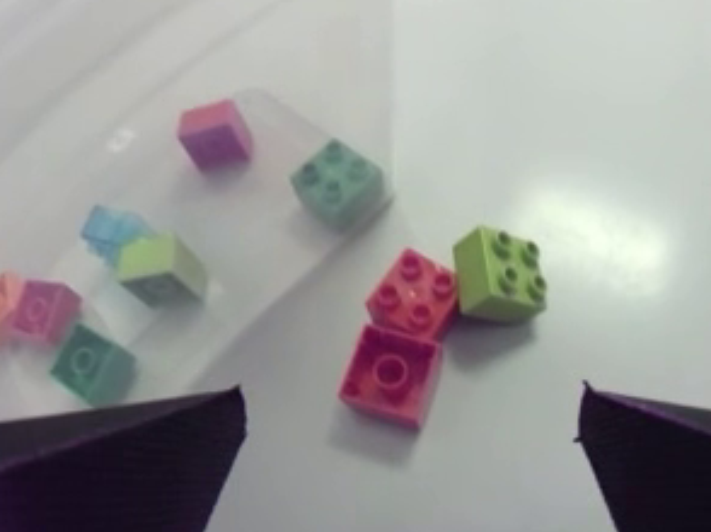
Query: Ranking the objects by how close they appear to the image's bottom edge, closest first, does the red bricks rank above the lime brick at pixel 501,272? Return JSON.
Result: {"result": "yes"}
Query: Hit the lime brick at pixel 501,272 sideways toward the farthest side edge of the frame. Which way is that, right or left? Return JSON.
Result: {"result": "left"}
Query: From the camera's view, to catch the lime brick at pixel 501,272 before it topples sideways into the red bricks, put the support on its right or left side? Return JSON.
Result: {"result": "left"}
